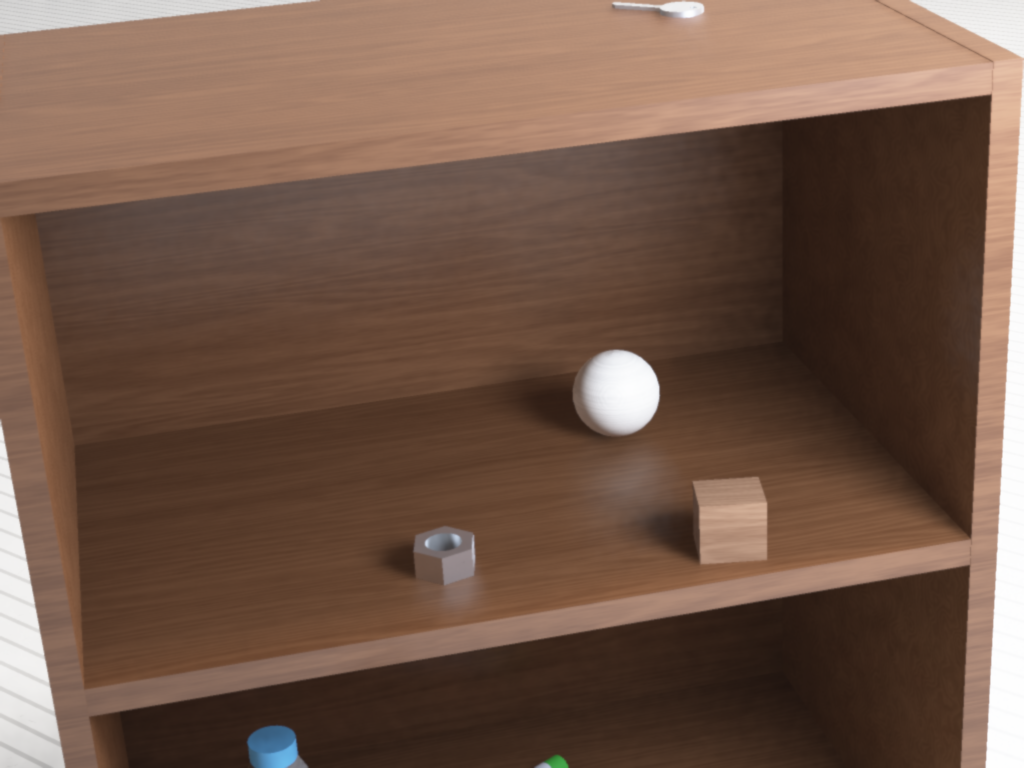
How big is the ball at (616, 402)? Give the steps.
Physical size ≈ 5.3 cm
Endpoints: (616, 350), (616, 436)
Size in the image = 436 − 350 = 86 px
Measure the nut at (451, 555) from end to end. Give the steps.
Physical size ≈ 3.3 cm
Endpoints: (414, 555), (474, 555)
Size in the image = 474 − 414 = 60 px
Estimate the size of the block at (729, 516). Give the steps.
Physical size ≈ 4.5 cm
Endpoints: (727, 479), (733, 561)
Size in the image = √((733 − 727)² + (561 − 479)²) = 82 px
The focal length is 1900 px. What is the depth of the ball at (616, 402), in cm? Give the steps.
Depth = focal length × physical size / size in the image = 1900 × 5.3 / 86 = 117.1 cm
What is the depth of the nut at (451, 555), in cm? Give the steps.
Depth = focal length × physical size / size in the image = 1900 × 3.3 / 60 = 104.5 cm
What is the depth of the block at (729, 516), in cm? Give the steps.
Depth = focal length × physical size / size in the image = 1900 × 4.5 / 82 = 104.3 cm
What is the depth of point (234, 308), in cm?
122.0
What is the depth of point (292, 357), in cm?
124.2
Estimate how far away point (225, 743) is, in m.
1.34
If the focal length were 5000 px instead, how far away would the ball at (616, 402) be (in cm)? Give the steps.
Depth = focal length × physical size / size in the image = 5000 × 5.3 / 86 = 308.1 cm
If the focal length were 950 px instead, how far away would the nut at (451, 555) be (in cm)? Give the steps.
Depth = focal length × physical size / size in the image = 950 × 3.3 / 60 = 52.2 cm
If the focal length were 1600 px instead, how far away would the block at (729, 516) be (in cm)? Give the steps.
Depth = focal length × physical size / size in the image = 1600 × 4.5 / 82 = 87.8 cm
